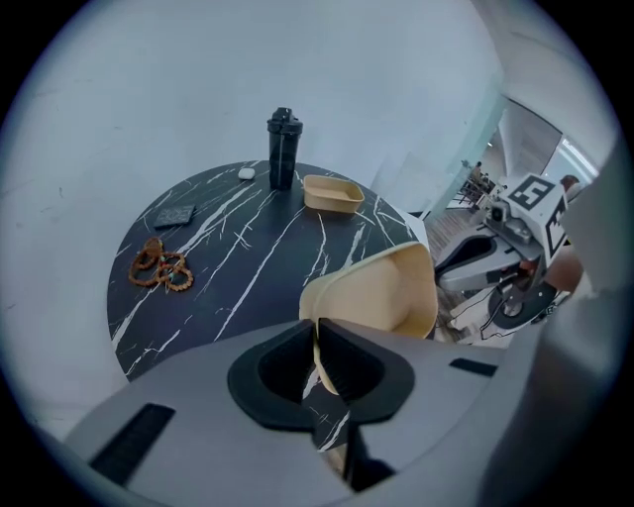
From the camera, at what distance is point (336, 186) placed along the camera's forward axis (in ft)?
1.46

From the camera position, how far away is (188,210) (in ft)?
0.94

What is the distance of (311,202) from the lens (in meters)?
0.37

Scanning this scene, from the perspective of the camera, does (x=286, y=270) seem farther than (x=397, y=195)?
No

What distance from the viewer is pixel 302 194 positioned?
41.7cm

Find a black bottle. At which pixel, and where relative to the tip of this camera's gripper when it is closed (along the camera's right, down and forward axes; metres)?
(282, 148), offset (-0.089, -0.307, 0.215)

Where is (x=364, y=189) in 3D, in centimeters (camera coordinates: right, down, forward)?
(18.2, -22.7, 52.4)

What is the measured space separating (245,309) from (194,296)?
8.8cm

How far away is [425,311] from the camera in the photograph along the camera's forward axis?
0.15 metres

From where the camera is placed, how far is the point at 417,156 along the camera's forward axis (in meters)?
0.82

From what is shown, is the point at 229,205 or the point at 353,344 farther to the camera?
the point at 229,205

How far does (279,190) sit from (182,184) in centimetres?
32.8

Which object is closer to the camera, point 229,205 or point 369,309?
point 369,309

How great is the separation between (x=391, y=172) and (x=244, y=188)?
3.665ft

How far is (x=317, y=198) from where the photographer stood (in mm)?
359

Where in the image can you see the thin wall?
[309, 302]

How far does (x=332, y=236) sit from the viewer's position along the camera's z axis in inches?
13.00

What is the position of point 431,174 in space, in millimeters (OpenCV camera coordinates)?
(896, -583, 912)

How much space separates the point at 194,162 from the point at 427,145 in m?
1.67
